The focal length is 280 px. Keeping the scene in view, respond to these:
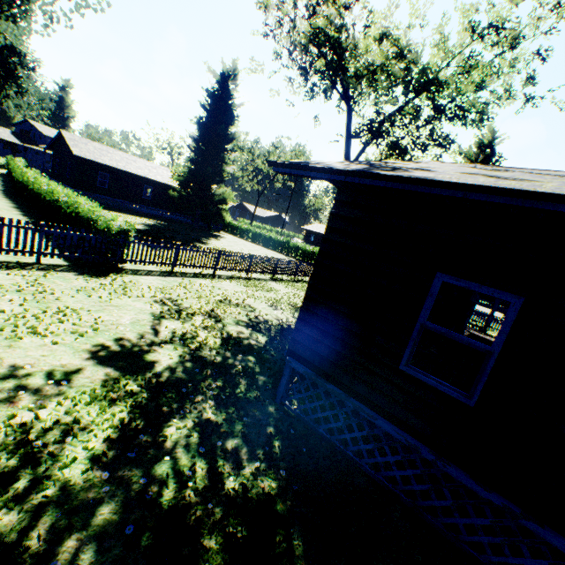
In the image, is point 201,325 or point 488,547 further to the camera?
point 201,325

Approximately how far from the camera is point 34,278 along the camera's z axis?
27.8 feet

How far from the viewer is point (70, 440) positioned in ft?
12.6

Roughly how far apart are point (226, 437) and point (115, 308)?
5453mm

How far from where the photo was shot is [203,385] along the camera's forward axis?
18.9 feet

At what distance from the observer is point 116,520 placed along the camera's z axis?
3107 millimetres

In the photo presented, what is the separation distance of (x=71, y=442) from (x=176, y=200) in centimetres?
3451

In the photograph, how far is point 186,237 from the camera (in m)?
26.9

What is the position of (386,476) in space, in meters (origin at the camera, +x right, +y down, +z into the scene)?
(1.70, 3.17, 4.62)

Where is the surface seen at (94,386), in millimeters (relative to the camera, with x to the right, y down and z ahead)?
(-3297, 1814, 4941)

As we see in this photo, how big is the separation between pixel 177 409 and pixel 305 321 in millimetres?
2756

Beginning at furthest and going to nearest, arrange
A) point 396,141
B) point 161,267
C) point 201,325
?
1. point 396,141
2. point 161,267
3. point 201,325

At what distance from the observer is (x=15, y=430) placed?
3.73 m

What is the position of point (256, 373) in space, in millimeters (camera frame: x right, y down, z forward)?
(-632, 2216, 6852)

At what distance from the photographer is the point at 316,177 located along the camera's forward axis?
4125 mm

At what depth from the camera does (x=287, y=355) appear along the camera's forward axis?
584 centimetres

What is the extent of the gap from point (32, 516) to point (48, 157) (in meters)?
86.8

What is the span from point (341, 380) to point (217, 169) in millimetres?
36716

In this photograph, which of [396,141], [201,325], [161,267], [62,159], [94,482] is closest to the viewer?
[94,482]

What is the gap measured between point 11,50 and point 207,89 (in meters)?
21.5

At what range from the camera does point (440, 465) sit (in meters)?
3.96

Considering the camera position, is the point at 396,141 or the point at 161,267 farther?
the point at 396,141

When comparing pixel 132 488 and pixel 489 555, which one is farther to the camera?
pixel 489 555
